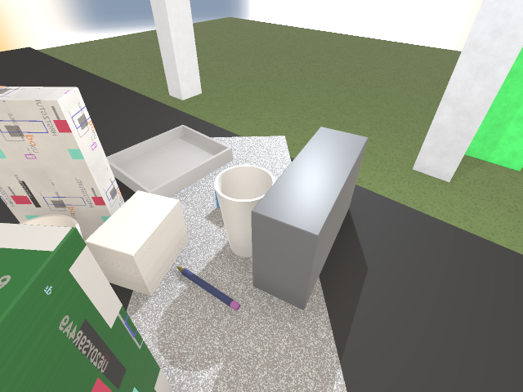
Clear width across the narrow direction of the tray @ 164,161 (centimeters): 13.5
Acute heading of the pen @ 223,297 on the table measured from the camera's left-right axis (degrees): 34
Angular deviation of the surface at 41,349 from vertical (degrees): 0
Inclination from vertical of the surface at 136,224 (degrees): 90
